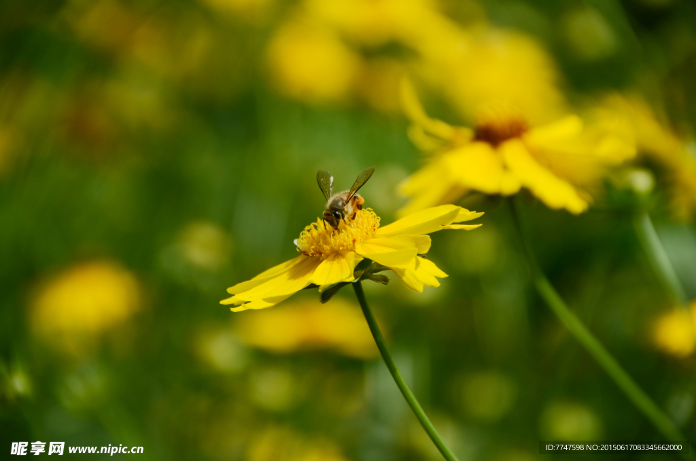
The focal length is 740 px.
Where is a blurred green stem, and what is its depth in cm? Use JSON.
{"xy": [595, 346], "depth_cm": 13.4}
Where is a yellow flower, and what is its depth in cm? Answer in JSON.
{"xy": [349, 251], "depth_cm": 13.3}
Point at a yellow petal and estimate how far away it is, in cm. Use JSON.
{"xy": [425, 221], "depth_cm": 12.4}
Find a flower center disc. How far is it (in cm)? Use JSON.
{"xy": [338, 237], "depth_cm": 13.6}
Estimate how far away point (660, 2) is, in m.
0.201
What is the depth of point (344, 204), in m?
0.144
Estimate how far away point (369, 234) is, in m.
0.137
